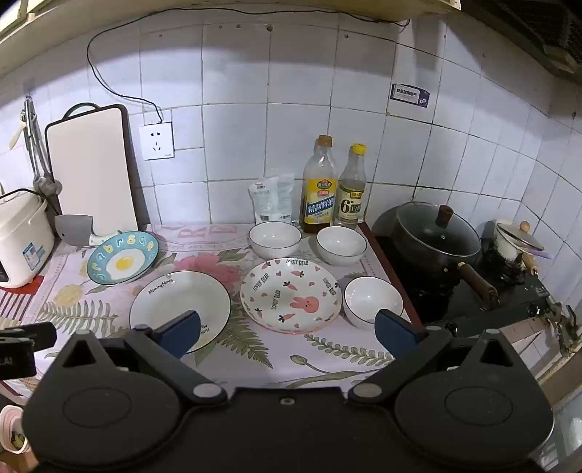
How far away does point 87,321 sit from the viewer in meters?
0.441

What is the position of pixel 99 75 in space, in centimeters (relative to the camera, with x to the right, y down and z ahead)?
(-44.1, -41.5, 41.8)

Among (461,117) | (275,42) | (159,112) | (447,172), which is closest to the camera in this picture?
(275,42)

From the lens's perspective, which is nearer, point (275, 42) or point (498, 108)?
point (275, 42)

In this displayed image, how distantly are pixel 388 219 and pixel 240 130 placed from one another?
0.500 m

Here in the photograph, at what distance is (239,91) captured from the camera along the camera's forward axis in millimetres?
520

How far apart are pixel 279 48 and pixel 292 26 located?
0.061m

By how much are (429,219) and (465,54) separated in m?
0.505

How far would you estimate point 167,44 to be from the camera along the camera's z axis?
0.417m

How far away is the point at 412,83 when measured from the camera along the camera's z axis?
1.736 ft

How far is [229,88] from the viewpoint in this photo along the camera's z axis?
51.2 centimetres

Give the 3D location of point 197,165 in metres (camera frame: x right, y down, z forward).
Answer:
(-0.223, -0.215, 0.622)

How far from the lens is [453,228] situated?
0.599 m

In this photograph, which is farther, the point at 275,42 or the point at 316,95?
the point at 316,95

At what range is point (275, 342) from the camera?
1.500 feet

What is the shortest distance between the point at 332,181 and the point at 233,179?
0.248 m

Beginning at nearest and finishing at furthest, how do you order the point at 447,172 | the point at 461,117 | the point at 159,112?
the point at 159,112, the point at 461,117, the point at 447,172

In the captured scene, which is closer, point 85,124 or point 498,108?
point 85,124

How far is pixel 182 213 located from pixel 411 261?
60.6 centimetres

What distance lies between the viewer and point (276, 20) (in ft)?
1.381

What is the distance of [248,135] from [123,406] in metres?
0.631

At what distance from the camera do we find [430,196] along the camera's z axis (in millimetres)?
749

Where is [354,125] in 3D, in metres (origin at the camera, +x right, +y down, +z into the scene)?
(0.164, -0.311, 0.601)
